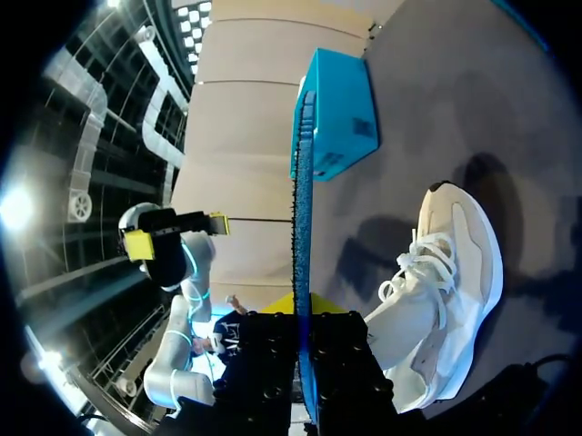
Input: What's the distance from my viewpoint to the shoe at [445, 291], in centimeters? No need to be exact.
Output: 12 cm
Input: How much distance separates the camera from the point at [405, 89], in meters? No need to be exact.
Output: 0.26 m
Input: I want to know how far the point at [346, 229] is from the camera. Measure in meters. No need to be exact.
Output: 0.54 m
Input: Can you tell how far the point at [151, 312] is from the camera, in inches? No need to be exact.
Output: 168 in
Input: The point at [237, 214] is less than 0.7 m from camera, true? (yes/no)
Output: no
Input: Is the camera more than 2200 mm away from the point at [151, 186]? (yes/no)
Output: yes
